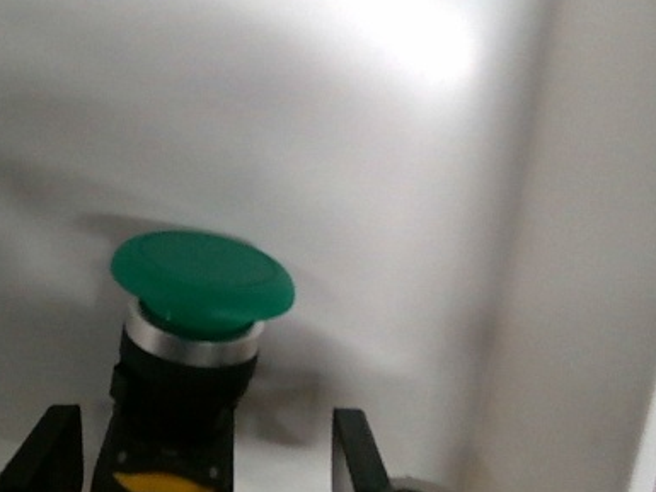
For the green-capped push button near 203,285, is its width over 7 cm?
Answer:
no
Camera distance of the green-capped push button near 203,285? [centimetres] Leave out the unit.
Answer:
13.7
